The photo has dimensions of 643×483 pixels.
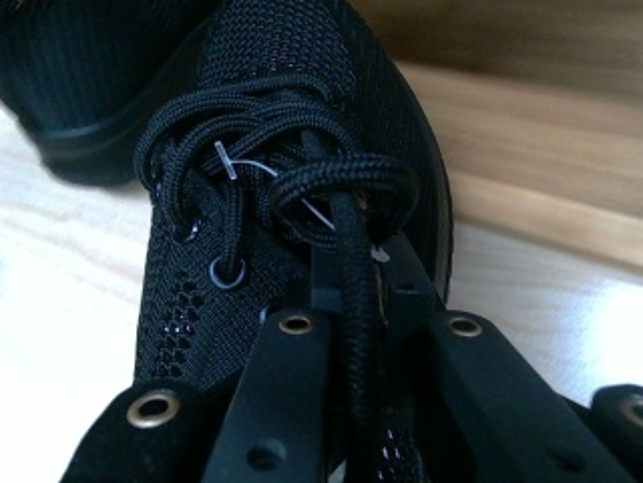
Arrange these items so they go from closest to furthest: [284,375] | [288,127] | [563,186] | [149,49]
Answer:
[284,375]
[288,127]
[563,186]
[149,49]

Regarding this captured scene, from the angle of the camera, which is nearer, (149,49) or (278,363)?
(278,363)

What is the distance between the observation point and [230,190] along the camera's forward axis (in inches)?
4.09

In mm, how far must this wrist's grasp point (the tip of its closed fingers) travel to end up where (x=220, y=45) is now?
77

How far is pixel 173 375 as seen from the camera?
110 mm

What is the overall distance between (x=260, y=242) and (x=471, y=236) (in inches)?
4.75

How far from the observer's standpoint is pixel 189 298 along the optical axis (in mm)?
110

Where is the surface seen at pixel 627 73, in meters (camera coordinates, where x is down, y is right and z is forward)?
(-0.080, 0.146, 0.207)

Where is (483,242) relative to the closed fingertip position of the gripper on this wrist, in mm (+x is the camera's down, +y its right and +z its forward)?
(-6, 63, 80)

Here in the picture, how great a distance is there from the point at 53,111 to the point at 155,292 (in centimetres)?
13.7

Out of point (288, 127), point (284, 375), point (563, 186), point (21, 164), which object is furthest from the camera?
point (21, 164)

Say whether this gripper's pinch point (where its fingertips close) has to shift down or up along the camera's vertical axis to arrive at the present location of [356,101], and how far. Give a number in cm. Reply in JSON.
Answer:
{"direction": "up", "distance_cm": 4.4}

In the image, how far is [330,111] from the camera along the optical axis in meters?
0.10

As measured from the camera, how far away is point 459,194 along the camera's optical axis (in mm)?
198

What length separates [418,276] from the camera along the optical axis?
8.5 cm

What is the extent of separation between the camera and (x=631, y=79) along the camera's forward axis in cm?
20.5

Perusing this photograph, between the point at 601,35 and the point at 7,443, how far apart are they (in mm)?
356

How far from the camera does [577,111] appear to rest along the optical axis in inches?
8.05

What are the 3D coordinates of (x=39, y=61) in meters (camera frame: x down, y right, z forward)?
(-0.080, -0.125, 0.192)

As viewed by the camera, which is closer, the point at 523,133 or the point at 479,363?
the point at 479,363

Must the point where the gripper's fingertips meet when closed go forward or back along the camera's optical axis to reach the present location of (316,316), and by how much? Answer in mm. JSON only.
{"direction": "back", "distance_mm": 34}

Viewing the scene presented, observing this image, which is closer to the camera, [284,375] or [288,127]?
[284,375]

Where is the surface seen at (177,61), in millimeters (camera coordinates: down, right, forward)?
(-96, -77, 232)

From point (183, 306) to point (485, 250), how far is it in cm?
13.3

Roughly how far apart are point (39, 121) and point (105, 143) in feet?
0.10

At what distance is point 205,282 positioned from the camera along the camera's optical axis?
0.11 m

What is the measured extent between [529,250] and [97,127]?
0.678 feet
